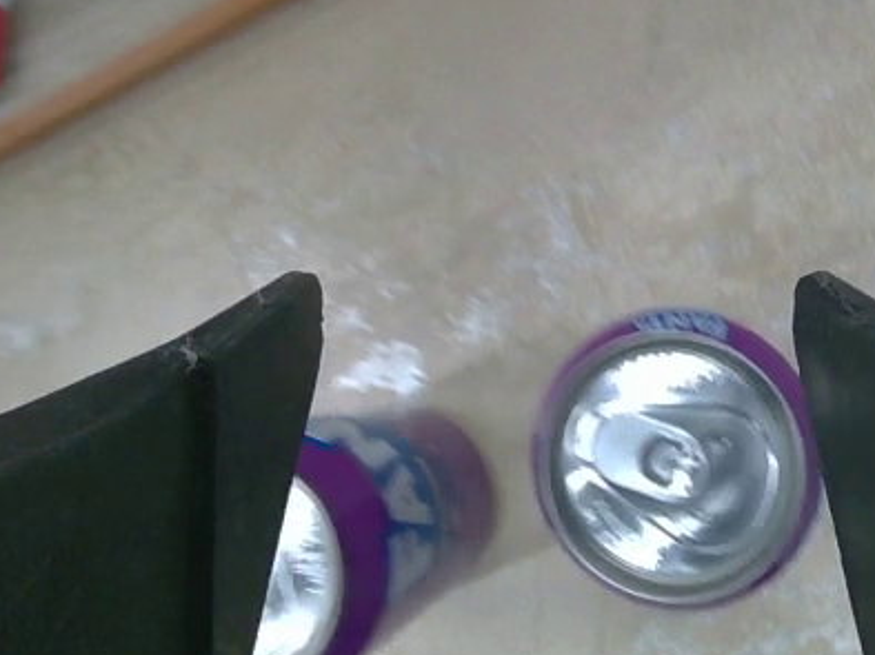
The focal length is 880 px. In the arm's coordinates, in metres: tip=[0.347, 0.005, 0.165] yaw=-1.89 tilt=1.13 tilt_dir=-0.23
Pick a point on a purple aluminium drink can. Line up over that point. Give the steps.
Purple aluminium drink can: at (671, 449)
Where the gripper would land: (604, 318)
Gap right in the image ≈ 0.014 m
Gap up in the image ≈ -0.028 m
Image right, in the arm's axes = (cos(yaw), sin(yaw)) = (cos(-1.89), sin(-1.89)) = (-0.314, -0.949)
Image up, in the arm's axes = (-sin(yaw), cos(yaw)) = (0.949, -0.314)
Move = gap right × image right + gap up × image up = 0.014 × (-0.314, -0.949) + (-0.028) × (0.949, -0.314) = (-0.031, -0.004) m
New position = tip + move = (0.347, 0.005) + (-0.031, -0.004) = (0.316, 0.001) m
Distance to move = √((-0.031)² + (-0.004)²) = 0.031 m
Lined up already (within 0.02 m)? 0.031 ≥ 0.02, so no
